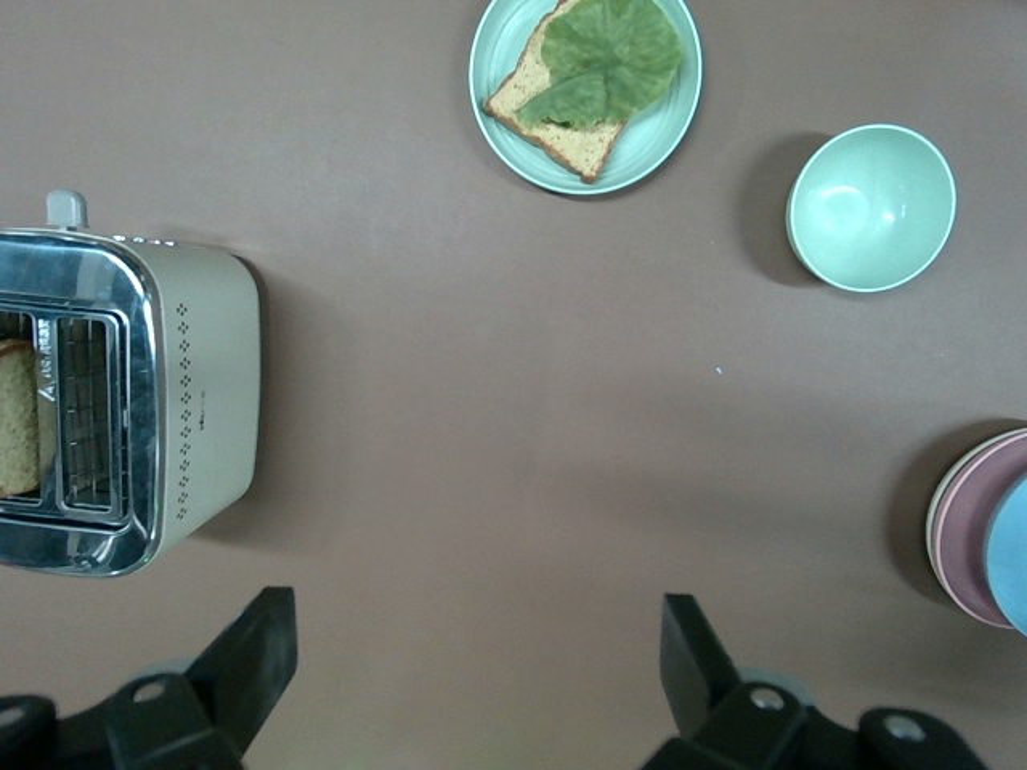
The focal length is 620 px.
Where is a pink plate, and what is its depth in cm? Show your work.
Location: (973, 530)
Edge pixels: (968, 613), (983, 452)
Span in pixels = sqrt((983 - 968)**2 + (613 - 452)**2) = 162 px
True span ~ 15.3 cm
Distance = focal length * true span / span in pixels = 620 * 15.3 / 162 = 58.6 cm
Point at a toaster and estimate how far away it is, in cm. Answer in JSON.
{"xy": [135, 403], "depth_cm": 43.3}
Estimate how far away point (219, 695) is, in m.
0.115
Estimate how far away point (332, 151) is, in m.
0.568
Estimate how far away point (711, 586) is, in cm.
62.2
